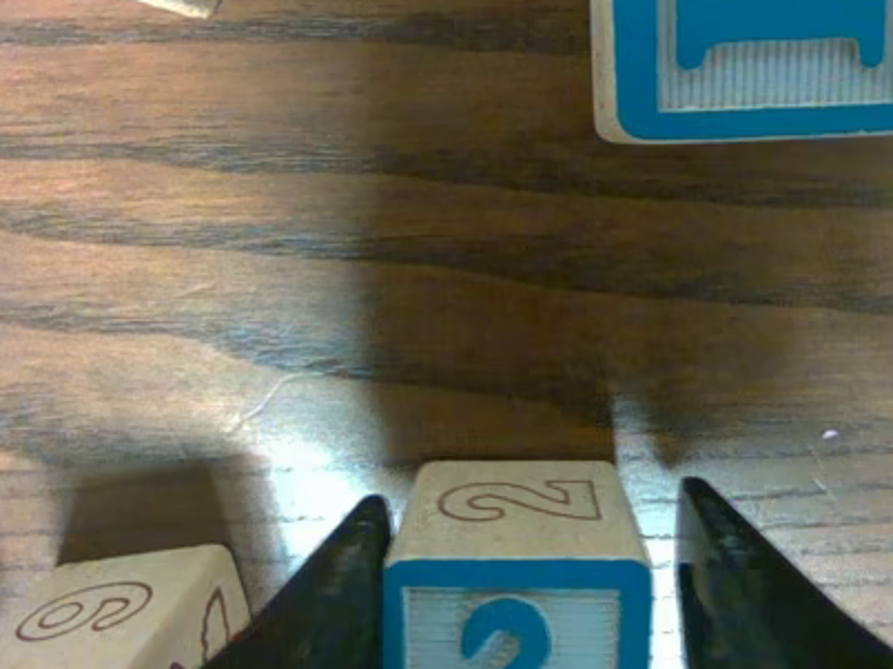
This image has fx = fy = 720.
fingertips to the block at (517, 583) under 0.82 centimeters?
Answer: No
